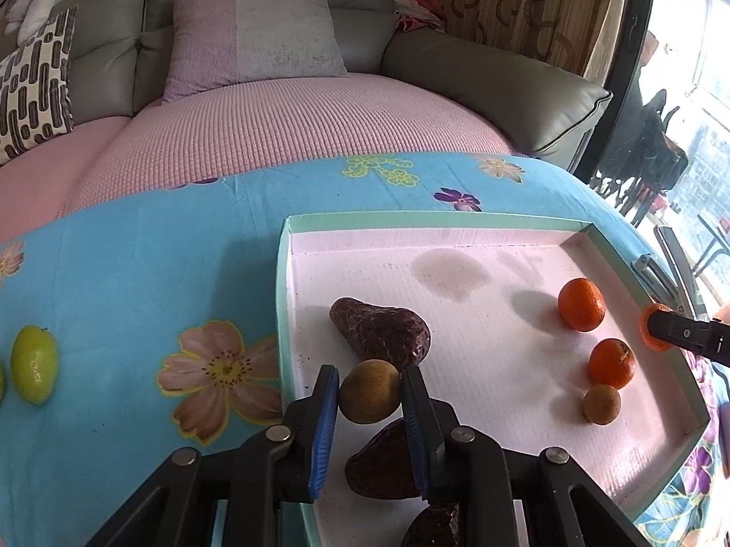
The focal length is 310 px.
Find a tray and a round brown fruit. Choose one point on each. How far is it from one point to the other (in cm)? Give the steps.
Tray: at (539, 357), depth ≈ 17.5 cm
Round brown fruit: at (368, 391), depth ≈ 10.9 cm
Difference across the image ≈ 11.0 cm
Depth difference = 17.5 - 10.9 = 6.6 cm
Straight-line distance = sqrt(difference across the image^2 + depth difference^2) = sqrt(11.0^2 + 6.6^2) = 12.8 cm
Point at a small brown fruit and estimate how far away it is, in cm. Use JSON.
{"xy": [601, 404], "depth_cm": 13.5}
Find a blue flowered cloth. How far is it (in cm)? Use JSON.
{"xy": [121, 264], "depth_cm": 18.4}
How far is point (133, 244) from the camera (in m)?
0.197
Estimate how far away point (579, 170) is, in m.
0.840
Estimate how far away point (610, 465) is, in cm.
12.7
